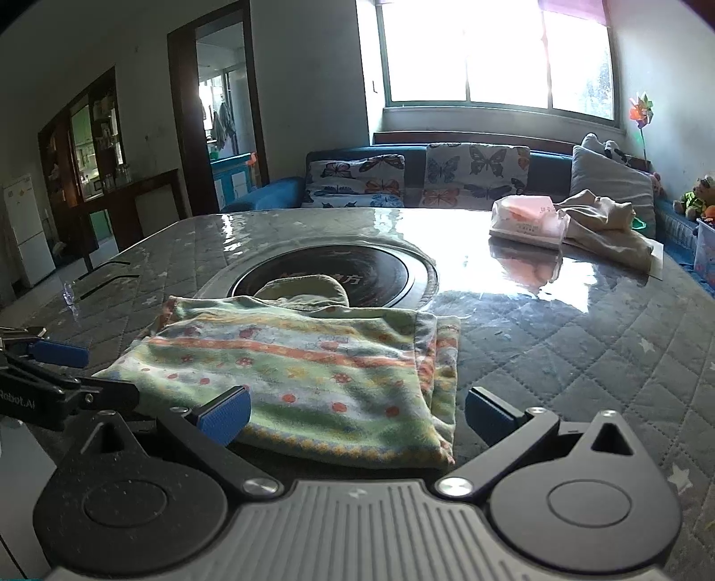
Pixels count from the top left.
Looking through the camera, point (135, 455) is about 0.06 meters away.
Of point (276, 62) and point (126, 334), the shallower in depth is point (126, 334).
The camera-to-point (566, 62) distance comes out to 1.76 meters.
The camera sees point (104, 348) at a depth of 0.31 meters.
